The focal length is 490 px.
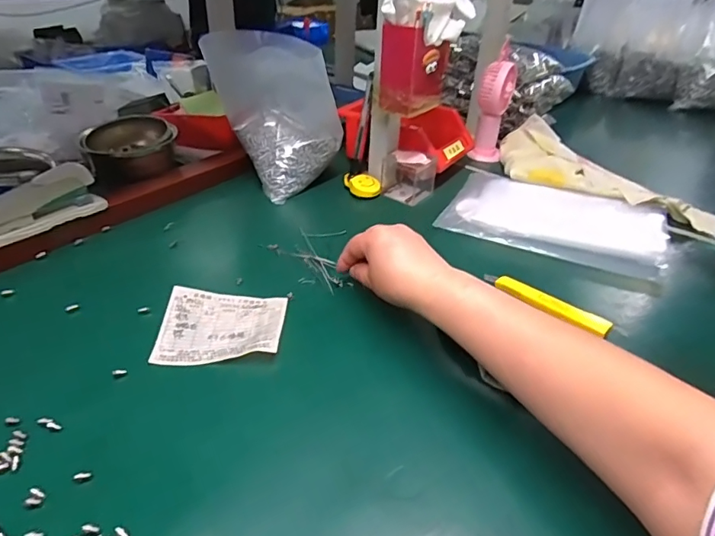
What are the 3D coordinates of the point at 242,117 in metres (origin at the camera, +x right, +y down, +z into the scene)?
(-0.162, -0.211, 0.686)

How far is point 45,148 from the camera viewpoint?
66.3 centimetres

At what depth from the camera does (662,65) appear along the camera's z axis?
1.198 metres

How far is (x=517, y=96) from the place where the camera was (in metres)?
0.859

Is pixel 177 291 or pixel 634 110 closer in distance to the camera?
pixel 177 291

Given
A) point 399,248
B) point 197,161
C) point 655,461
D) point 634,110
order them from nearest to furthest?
point 655,461
point 399,248
point 197,161
point 634,110

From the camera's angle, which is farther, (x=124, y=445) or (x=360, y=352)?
(x=360, y=352)

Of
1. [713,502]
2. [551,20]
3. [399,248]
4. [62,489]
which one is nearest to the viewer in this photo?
[713,502]

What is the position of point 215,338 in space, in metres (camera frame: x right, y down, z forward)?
(-0.128, 0.063, 0.439)

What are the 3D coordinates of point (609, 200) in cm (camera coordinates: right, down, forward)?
(33.0, -8.8, 64.0)

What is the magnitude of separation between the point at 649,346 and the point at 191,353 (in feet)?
1.451

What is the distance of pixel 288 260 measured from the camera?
545mm

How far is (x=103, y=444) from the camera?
35.0 cm

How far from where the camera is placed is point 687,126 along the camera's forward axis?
1.110 metres

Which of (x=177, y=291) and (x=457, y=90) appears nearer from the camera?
(x=177, y=291)

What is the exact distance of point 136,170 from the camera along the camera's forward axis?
651 mm

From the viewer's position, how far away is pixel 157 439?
357 mm

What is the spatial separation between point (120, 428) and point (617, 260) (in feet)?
1.695

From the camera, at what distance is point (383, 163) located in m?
0.665

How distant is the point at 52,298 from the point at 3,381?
0.107 meters

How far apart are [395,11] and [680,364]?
0.476m

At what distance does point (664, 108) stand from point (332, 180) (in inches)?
37.13

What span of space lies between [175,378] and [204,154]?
0.436 m
